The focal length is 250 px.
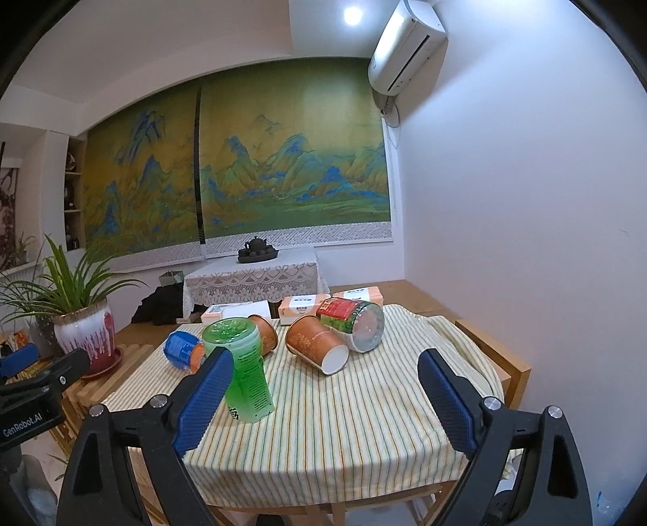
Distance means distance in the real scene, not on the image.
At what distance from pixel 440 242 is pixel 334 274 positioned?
863mm

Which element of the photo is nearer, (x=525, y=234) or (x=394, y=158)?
(x=525, y=234)

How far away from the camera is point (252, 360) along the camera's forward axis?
248 millimetres

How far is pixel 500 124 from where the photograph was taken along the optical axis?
62.3 centimetres

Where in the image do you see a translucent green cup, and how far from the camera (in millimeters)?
(243,372), 241 millimeters

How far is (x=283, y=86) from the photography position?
4.980 feet

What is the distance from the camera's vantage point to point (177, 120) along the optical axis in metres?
1.490

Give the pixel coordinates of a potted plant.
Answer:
(83, 332)

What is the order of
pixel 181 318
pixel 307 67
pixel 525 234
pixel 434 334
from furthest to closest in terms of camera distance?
1. pixel 307 67
2. pixel 181 318
3. pixel 525 234
4. pixel 434 334

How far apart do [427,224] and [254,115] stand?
150.6 centimetres

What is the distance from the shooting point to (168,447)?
4.7 cm

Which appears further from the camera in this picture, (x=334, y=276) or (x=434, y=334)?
(x=334, y=276)

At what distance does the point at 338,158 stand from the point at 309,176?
258 mm

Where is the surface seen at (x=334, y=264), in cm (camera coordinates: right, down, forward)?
(7.0, -11.7, 189.2)

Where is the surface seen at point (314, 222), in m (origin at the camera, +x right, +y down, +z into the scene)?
(-0.078, -0.424, 1.811)

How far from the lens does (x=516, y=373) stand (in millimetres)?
300

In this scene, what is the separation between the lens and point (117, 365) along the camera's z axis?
0.388 m

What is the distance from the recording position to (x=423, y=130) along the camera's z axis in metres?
1.233

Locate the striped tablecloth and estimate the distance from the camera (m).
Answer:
(344, 437), 0.228 m

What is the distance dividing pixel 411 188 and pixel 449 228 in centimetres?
53.3
